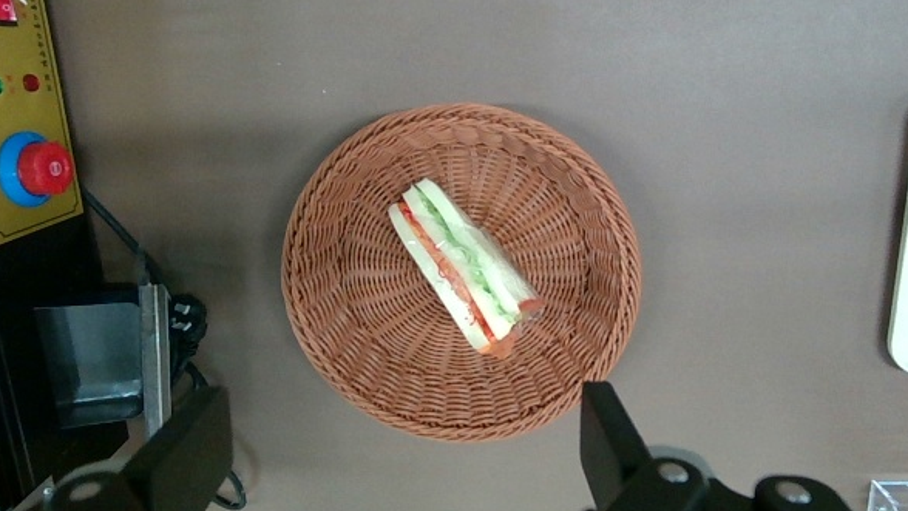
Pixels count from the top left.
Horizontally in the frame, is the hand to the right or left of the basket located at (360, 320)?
right
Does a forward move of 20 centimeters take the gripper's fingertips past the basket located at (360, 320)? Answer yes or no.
no
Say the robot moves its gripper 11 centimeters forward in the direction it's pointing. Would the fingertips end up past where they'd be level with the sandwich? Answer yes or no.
no
